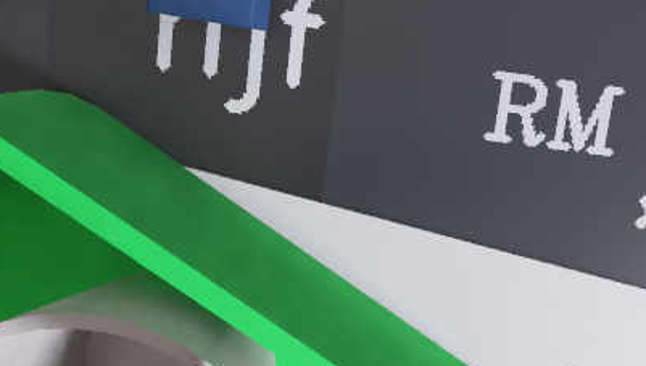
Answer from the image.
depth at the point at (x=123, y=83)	24 centimetres
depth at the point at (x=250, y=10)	21 centimetres
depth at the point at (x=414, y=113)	24 centimetres
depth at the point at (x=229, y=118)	24 centimetres
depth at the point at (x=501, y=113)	24 centimetres
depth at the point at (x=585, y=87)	24 centimetres
